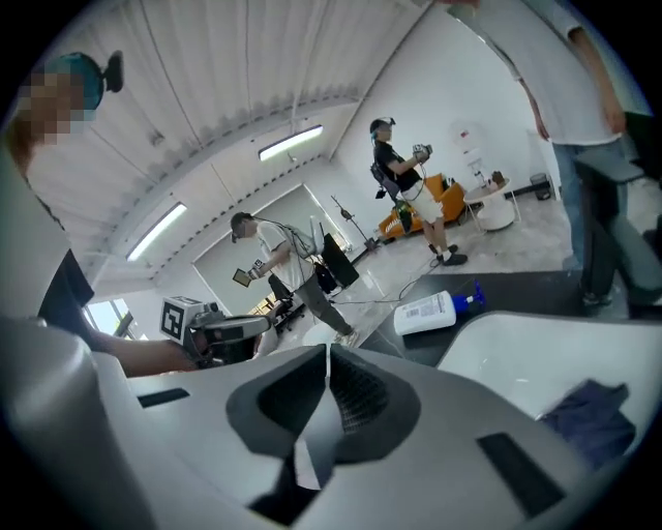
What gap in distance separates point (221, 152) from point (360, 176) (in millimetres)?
3038

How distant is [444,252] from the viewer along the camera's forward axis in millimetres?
1486

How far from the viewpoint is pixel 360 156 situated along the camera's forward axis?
121.18 inches

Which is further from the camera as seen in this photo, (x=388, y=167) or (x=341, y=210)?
(x=341, y=210)

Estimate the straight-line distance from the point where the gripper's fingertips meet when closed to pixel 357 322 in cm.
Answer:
181.1

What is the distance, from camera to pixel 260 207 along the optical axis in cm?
342.9

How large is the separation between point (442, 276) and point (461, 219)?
2472 mm

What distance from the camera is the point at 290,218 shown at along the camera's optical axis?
367.9 centimetres

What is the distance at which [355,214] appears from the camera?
391.0cm

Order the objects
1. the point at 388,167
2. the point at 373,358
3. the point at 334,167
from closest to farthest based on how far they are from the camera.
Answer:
the point at 373,358 → the point at 388,167 → the point at 334,167

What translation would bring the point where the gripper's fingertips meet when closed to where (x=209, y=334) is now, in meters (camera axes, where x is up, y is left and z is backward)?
(-0.054, 0.185, -0.093)

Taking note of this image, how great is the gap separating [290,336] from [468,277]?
2.743m

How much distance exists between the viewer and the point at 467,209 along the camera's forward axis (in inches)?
76.79

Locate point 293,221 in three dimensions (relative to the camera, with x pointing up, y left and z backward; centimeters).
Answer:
(114.3, 92.4, -369.6)

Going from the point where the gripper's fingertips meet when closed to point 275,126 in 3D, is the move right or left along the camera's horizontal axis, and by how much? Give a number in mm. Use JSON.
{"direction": "left", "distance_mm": 741}

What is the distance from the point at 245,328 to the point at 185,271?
14.040 feet

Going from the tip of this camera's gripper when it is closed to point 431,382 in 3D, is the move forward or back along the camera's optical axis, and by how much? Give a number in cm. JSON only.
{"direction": "back", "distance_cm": 5.8}

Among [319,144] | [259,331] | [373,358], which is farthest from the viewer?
[319,144]

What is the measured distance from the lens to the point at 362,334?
5.035 feet

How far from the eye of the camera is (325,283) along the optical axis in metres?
2.860

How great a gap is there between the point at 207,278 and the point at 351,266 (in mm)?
3330

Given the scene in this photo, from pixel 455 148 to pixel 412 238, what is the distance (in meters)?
1.703

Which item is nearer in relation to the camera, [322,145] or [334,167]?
[322,145]

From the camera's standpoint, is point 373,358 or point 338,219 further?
point 338,219

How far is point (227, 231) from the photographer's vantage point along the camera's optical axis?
3225 mm

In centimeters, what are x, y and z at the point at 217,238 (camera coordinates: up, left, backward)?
(67.7, 264.8, -316.4)

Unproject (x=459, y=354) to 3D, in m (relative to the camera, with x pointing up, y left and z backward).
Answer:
(-0.142, -0.211, -0.192)
